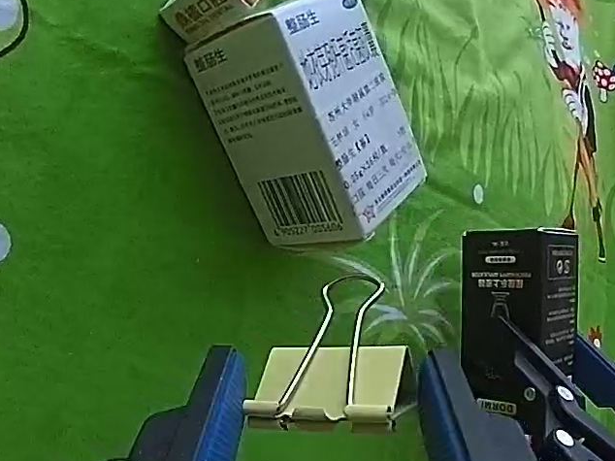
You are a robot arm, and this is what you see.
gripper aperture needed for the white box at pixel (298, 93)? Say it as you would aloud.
Five centimetres
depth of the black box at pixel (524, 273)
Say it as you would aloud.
Twenty-three centimetres
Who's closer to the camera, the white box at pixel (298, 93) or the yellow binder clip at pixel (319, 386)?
The yellow binder clip
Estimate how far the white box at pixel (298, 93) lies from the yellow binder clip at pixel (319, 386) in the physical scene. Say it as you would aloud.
Eight centimetres
